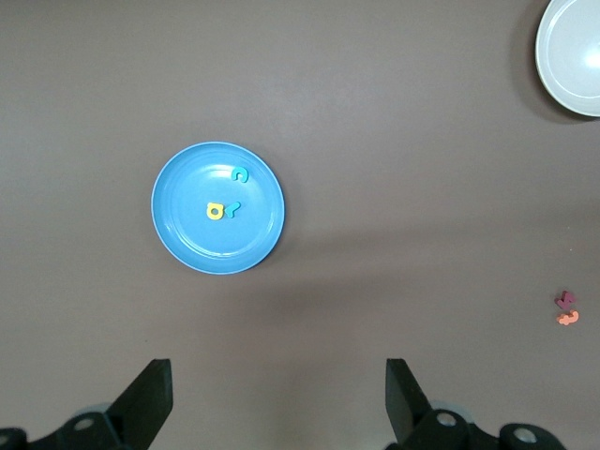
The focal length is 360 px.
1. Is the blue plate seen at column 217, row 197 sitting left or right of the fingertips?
Left.
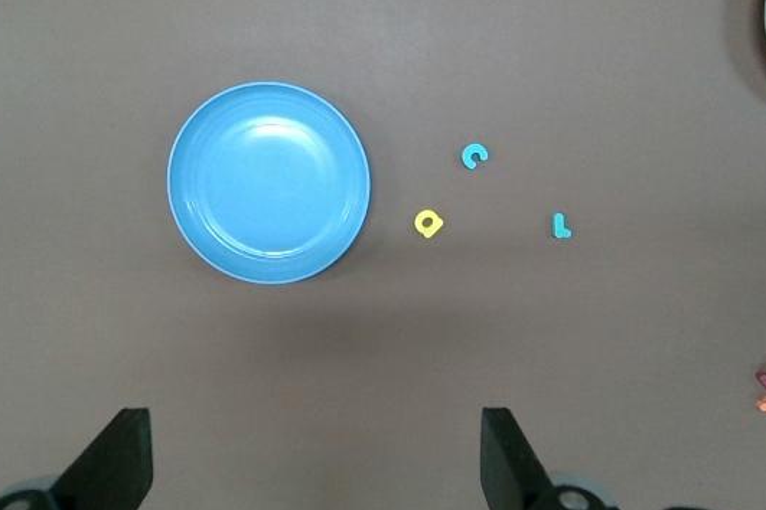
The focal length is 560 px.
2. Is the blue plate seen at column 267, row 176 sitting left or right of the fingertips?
Left.
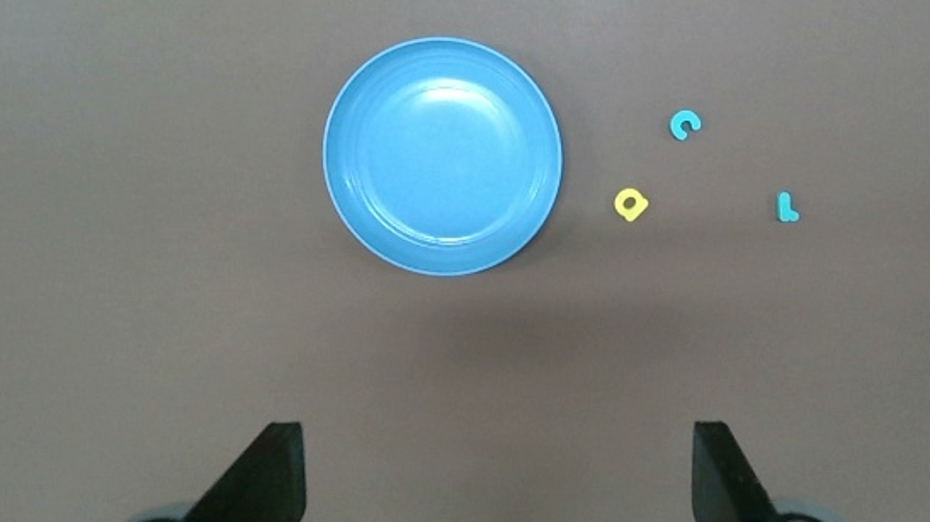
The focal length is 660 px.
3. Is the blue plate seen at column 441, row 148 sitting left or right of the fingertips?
Left.
